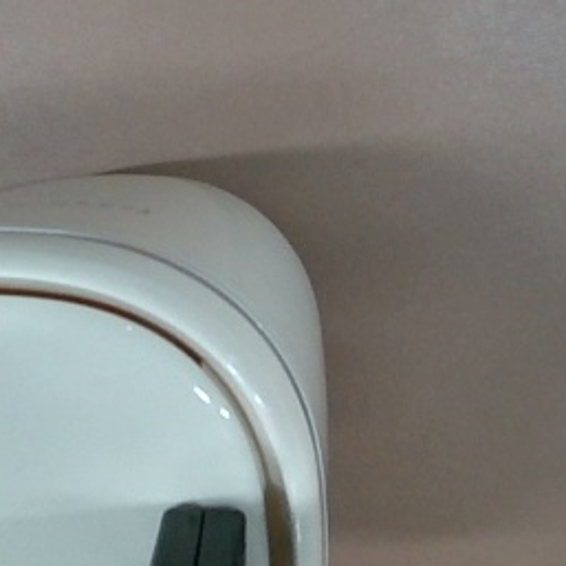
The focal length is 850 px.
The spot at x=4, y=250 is 141 millimetres above the floor.
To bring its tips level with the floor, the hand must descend 143 millimetres.
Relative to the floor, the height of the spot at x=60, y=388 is 146 millimetres.
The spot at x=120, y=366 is 146 millimetres above the floor.
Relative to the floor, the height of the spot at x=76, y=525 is 145 millimetres.
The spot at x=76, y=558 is 144 millimetres above the floor.
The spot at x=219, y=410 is 145 millimetres above the floor.
